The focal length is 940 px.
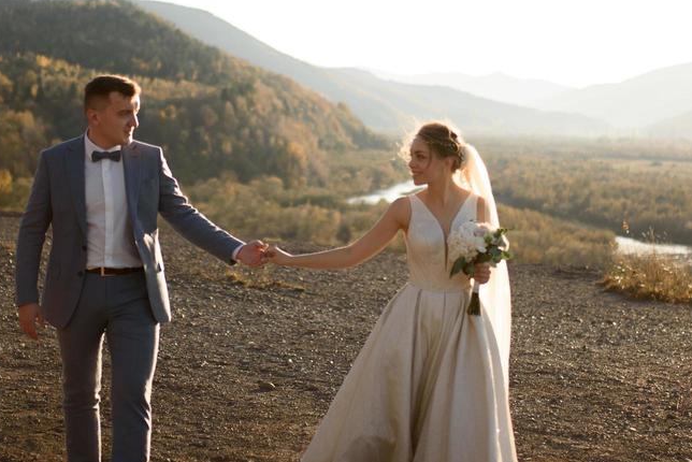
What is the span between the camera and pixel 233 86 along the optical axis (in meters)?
64.7

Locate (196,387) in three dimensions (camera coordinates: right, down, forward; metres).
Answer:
(-1.33, 1.36, 8.45)

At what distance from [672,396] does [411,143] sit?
4.86m

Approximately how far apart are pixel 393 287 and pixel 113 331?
394 inches

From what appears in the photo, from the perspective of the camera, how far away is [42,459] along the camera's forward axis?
247 inches

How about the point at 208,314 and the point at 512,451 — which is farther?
the point at 208,314

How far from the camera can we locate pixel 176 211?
524 centimetres

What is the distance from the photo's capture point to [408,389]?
519cm

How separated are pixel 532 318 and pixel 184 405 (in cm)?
616

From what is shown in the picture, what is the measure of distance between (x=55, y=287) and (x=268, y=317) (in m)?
6.93

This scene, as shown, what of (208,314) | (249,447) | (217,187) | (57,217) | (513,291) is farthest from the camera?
(217,187)

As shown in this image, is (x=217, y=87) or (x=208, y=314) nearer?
(x=208, y=314)

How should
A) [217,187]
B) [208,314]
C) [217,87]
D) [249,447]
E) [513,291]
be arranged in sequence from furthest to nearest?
1. [217,87]
2. [217,187]
3. [513,291]
4. [208,314]
5. [249,447]

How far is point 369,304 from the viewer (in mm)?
13274

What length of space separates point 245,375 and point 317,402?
3.36 feet

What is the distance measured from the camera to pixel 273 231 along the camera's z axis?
2934 cm

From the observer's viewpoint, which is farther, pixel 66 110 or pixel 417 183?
pixel 66 110

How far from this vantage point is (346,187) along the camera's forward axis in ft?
187

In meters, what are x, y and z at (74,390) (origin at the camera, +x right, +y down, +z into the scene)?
(-1.45, 0.84, 5.09)

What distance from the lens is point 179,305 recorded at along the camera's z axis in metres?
12.2

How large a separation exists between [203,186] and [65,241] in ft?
135

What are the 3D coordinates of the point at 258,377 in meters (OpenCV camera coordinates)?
(-0.82, 1.34, 8.95)

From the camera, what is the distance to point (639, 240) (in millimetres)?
45536
